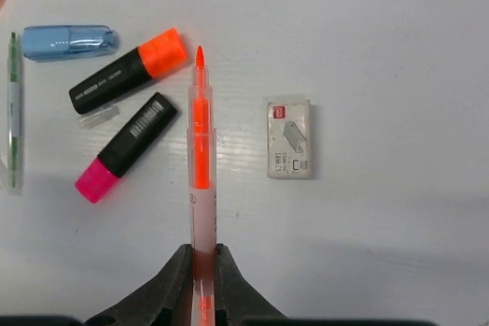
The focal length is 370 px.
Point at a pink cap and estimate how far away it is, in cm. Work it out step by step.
Pixel: (96, 179)
Edges: (84, 172), (107, 192)
Span in pixels = sqrt((107 - 84)^2 + (192 - 172)^2) = 30 px
Actual span ≈ 2.5 cm
Distance from the camera = focal length * actual span / span in pixels = 370 * 2.5 / 30 = 30.8 cm
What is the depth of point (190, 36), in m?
0.287
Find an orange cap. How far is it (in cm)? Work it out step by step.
Pixel: (163, 53)
Edges: (143, 63), (183, 43)
Span in pixels = sqrt((183 - 143)^2 + (63 - 43)^2) = 45 px
Actual span ≈ 3.4 cm
Distance from the camera = focal length * actual span / span in pixels = 370 * 3.4 / 45 = 28.0 cm
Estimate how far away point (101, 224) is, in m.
0.317
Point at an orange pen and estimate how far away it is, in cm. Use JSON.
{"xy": [202, 133], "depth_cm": 12.3}
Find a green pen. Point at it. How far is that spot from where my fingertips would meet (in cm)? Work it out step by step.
Where the fingertips would meet: at (203, 254), depth ≈ 14.9 cm
Green pen: at (14, 92), depth ≈ 32.6 cm
Forward = object depth - fingertip depth = 32.6 - 14.9 = 17.7 cm
Right of the fingertips ≈ -17.7 cm
Down from the fingertips ≈ -12.2 cm
Distance = sqrt(forward^2 + right^2 + down^2) = sqrt(17.7^2 + (-17.7)^2 + (-12.2)^2) = 27.8 cm
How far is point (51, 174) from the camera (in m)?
0.326
